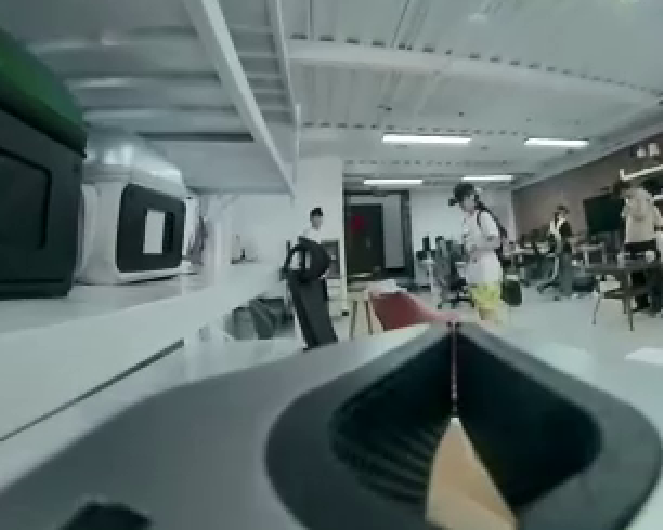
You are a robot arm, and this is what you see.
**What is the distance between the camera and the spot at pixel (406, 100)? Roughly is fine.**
339 cm

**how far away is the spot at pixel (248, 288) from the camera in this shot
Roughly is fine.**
76 cm

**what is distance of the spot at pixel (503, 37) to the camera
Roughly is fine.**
203 cm

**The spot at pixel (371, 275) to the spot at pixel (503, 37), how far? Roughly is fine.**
407 cm

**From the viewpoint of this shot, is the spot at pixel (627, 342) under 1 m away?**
nope

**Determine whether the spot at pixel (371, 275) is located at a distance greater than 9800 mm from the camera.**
nope

